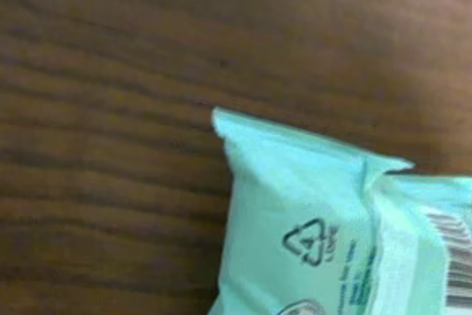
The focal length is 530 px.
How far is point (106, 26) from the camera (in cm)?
11.2
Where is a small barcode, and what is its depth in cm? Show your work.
Pixel: (464, 296)
Opposite edges: (448, 215), (468, 307)
Apparent span = √((468 - 448)² + (307 - 215)²) = 94 px
Actual span ≈ 2.3 cm
Depth = focal length · actual span / apparent span = 530 · 2.3 / 94 = 13.0 cm
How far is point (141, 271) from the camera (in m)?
0.118
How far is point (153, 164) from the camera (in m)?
0.118
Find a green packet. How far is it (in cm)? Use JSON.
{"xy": [352, 275], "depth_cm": 10.8}
